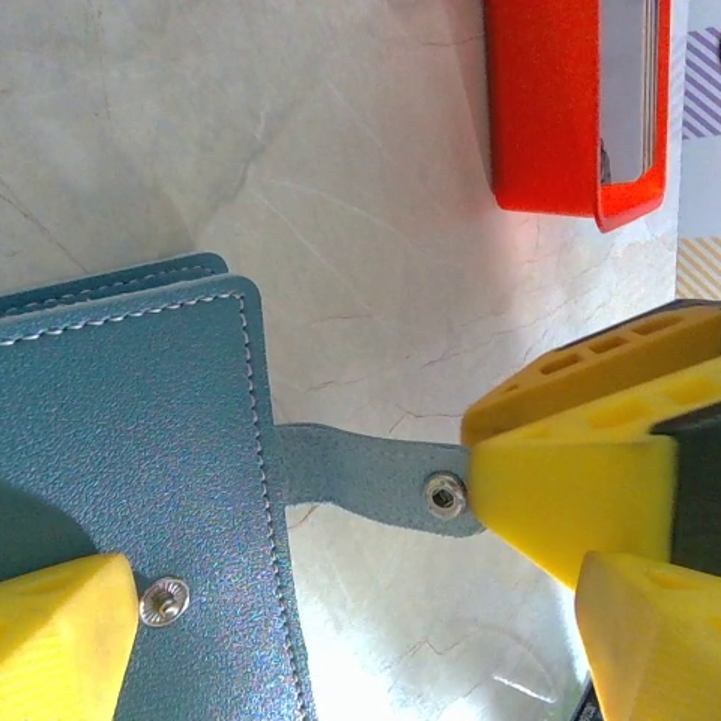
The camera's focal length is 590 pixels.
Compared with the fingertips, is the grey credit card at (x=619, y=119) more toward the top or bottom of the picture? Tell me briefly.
The grey credit card at (x=619, y=119) is nearer the top of the picture than the fingertips.
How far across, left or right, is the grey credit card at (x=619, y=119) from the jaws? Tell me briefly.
Maybe 0.099 m to the right.
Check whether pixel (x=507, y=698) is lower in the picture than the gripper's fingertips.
Yes.
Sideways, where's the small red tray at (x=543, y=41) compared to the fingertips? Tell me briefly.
Looks like 0.061 m to the right.
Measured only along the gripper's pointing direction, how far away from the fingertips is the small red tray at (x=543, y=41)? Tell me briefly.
Roughly 0.143 m ahead of the tips.
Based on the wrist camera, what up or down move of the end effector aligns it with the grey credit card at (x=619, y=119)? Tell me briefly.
0.058 m up in the tool frame.
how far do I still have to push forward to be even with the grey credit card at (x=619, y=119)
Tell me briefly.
The grey credit card at (x=619, y=119): 0.165 m.
